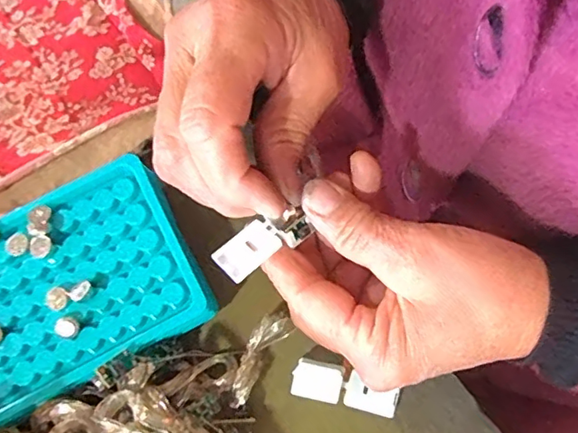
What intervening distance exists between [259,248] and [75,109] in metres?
0.164

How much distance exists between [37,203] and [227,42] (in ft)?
0.485

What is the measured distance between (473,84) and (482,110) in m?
0.014

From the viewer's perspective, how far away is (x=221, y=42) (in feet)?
0.670

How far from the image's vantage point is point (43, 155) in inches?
12.61

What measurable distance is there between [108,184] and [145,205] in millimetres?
24

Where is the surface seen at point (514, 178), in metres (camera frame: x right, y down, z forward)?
(0.107, -0.018, 0.240)

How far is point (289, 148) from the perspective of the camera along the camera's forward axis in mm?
239

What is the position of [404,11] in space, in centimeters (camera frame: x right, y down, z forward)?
(5.8, -10.2, 26.2)

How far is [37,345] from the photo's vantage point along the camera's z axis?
0.274m

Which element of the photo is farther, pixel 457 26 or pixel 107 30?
pixel 107 30

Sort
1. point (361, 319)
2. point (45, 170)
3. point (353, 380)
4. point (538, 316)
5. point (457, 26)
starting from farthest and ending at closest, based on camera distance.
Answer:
point (45, 170) → point (353, 380) → point (457, 26) → point (361, 319) → point (538, 316)

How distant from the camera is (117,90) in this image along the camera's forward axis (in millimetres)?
331

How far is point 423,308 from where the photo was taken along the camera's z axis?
20.2cm

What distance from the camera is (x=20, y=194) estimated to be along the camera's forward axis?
0.320 meters

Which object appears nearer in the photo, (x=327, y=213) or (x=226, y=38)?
(x=226, y=38)

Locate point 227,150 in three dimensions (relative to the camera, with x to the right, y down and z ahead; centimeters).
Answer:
(-2.2, -2.4, 20.1)

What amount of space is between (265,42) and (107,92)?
0.508ft

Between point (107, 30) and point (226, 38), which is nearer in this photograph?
point (226, 38)

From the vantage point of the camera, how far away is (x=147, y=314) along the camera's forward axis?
0.271 meters

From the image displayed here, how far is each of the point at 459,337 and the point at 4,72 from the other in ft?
1.014

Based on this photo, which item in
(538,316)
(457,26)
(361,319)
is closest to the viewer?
(538,316)

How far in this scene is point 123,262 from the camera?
279mm
